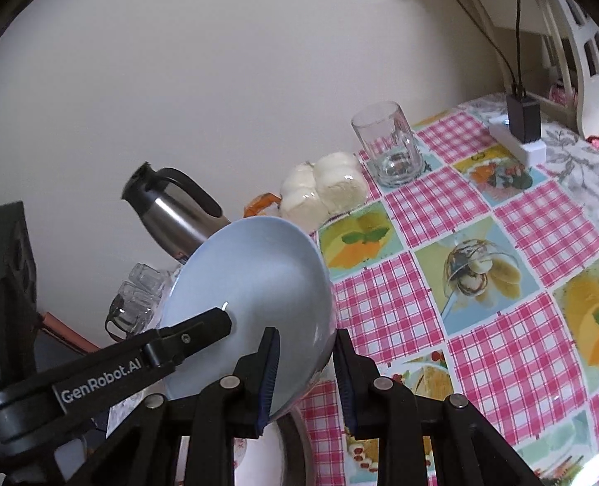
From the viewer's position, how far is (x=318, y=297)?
0.129 meters

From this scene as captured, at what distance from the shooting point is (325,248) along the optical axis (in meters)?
0.377

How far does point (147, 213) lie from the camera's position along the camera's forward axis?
38.5cm

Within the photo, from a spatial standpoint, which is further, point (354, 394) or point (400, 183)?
point (400, 183)

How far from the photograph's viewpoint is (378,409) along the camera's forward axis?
6.3 cm

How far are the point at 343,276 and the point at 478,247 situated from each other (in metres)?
0.176

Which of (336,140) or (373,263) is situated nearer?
(373,263)

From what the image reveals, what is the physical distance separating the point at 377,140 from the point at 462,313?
252mm

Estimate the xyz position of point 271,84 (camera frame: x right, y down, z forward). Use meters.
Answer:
(-0.055, -0.318, 0.434)

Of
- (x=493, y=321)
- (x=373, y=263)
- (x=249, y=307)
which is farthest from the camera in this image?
(x=373, y=263)

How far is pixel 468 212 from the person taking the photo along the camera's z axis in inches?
10.54

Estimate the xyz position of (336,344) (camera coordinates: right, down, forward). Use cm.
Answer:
(1.6, 4.4, 10.3)

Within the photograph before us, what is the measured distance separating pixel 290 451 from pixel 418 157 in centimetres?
40.9

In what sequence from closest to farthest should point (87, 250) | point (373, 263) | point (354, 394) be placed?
point (354, 394), point (373, 263), point (87, 250)

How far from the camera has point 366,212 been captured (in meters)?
0.377

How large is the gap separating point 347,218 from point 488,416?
0.331 meters

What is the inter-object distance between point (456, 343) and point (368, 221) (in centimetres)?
21.3

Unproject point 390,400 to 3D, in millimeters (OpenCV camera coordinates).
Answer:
(28, 47, 63)

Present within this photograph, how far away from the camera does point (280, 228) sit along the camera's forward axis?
0.452 ft

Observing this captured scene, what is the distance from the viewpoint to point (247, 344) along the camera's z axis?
0.147 m

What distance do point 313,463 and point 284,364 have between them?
11.2 cm

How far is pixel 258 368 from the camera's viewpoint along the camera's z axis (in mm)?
80
